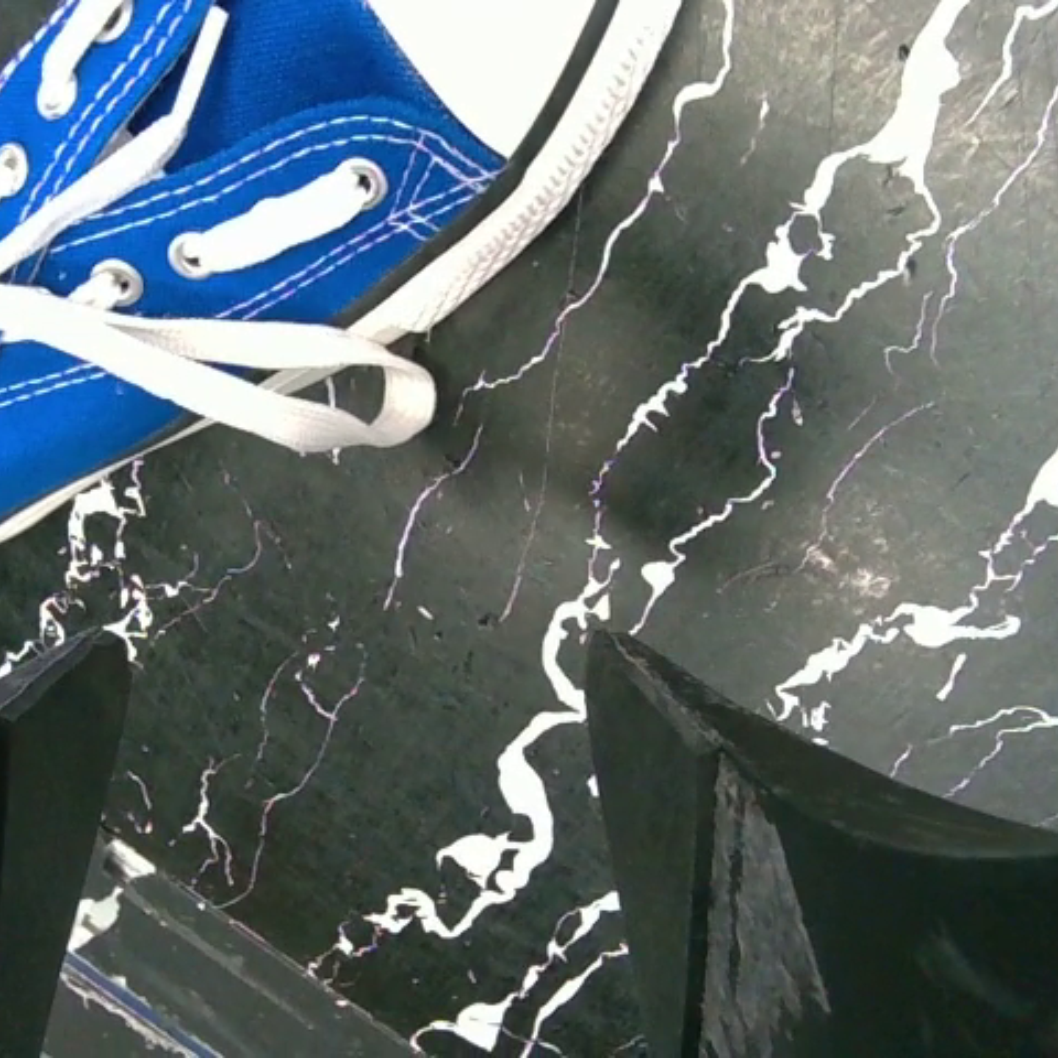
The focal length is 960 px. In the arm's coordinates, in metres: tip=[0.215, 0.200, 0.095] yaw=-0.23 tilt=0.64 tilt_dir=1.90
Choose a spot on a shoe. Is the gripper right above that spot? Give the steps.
Shoe: pixel (239, 177)
Going straight down, the gripper lands at: (491, 503)
Error right in the image: about -0.034 m
Error up in the image: about 0.070 m
Image right, in the arm's axes = (cos(yaw), sin(yaw)) = (cos(-0.23), sin(-0.23)) = (0.974, -0.228)
Image up, in the arm's axes = (-sin(yaw), cos(yaw)) = (0.228, 0.974)
Move = error right * image right + error up * image up = -0.034 * (0.974, -0.228) + 0.070 * (0.228, 0.974) = (-0.017, 0.076) m
Target = tip + move = (0.215, 0.200) + (-0.017, 0.076) = (0.198, 0.276) m
Distance to move = sqrt((-0.017)^2 + 0.076^2) = 0.078 m
Lined up (within 0.02 m)? 0.078 >= 0.02, so no
